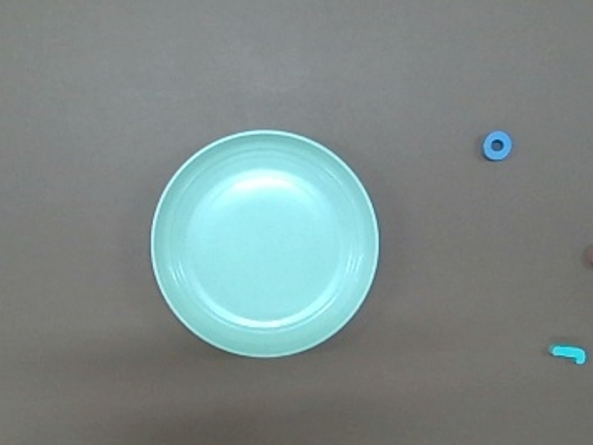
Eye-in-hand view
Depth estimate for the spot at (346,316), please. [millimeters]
I'd say 569 mm.

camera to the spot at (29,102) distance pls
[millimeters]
Approximately 564 mm.

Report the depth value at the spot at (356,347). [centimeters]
Around 59.8 cm.

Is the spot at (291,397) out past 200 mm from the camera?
Yes

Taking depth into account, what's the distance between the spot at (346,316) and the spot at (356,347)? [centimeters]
My estimate is 4.7 cm.

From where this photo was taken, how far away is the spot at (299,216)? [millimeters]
Approximately 583 mm.

